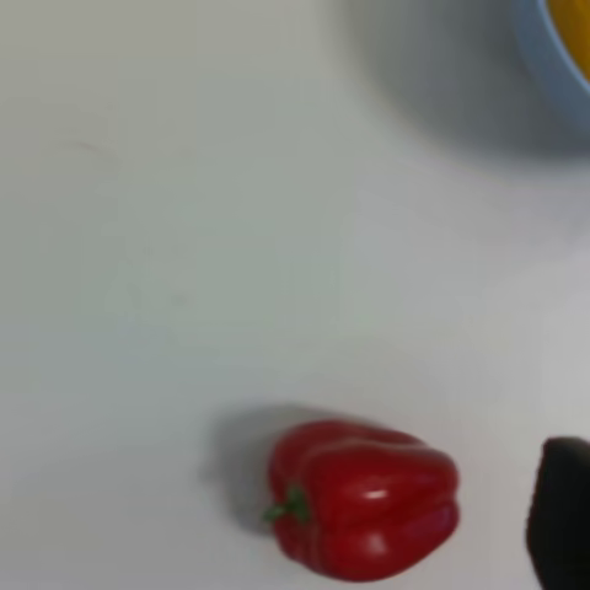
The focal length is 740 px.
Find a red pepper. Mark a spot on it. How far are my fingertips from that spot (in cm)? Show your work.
Where the fingertips would meet: pixel (223, 481), depth ≈ 12.4 cm
Red pepper: pixel (364, 494), depth ≈ 32.2 cm
Forward = object depth - fingertip depth = 32.2 - 12.4 = 19.8 cm
Right of the fingertips ≈ 6.6 cm
Down from the fingertips ≈ 5.4 cm
Distance = √(forward² + right² + down²) = √(19.8² + 6.6² + 5.4²) = 21.6 cm
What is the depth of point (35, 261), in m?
0.359
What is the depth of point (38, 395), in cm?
35.7
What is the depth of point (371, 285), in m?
0.383
